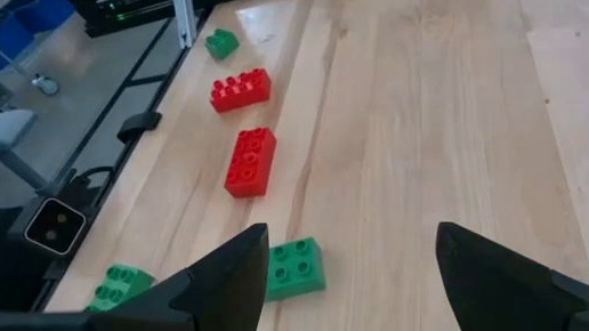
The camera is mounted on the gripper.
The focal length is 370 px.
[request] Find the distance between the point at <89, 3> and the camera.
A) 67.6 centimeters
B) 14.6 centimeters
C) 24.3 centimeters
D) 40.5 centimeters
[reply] A) 67.6 centimeters
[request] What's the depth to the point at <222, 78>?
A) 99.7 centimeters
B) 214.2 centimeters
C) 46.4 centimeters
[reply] C) 46.4 centimeters
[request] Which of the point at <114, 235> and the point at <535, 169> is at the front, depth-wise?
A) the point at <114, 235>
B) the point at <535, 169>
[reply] B) the point at <535, 169>
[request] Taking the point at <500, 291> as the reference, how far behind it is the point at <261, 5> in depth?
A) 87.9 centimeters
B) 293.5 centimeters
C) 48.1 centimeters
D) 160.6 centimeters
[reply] C) 48.1 centimeters
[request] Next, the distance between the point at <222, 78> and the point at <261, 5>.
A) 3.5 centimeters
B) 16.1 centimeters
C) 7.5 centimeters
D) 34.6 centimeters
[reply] B) 16.1 centimeters
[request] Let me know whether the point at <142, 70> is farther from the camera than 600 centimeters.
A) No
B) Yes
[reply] A) No
